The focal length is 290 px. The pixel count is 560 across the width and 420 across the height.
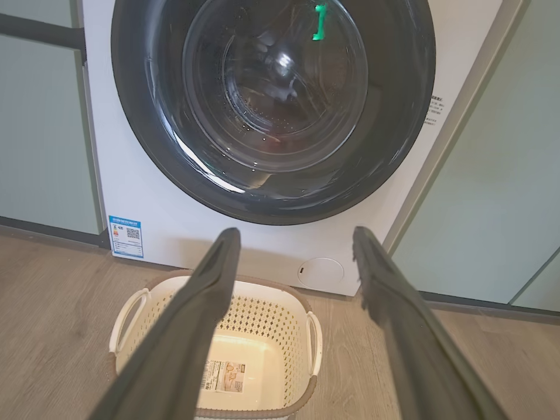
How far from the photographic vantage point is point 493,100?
1.506 feet

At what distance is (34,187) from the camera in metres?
0.621

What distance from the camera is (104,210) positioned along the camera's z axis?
643mm

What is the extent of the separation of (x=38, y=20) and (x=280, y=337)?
690 mm

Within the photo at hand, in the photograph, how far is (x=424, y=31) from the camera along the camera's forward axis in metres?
0.388

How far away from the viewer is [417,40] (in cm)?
39.8

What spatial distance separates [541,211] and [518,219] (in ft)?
0.170

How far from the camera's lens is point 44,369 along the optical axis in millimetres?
522

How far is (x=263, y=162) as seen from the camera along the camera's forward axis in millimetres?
561

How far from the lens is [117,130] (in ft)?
1.753

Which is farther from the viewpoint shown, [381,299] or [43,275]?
[43,275]

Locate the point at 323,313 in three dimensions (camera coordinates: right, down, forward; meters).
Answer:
(0.110, 0.260, 0.726)

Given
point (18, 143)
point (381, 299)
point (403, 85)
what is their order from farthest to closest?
point (18, 143), point (403, 85), point (381, 299)

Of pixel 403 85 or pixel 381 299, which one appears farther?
pixel 403 85

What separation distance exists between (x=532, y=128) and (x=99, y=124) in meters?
0.793

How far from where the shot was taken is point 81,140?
0.553 meters

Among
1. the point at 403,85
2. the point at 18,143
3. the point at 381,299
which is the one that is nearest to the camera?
the point at 381,299

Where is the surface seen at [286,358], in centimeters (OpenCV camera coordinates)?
(1.3, 29.5, 57.9)

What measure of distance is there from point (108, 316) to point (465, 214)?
31.19 inches

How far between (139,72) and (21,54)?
20.5 centimetres

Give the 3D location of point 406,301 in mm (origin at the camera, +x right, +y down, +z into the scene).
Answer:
(32, 23, 71)

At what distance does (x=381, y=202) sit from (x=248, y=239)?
30.2 cm
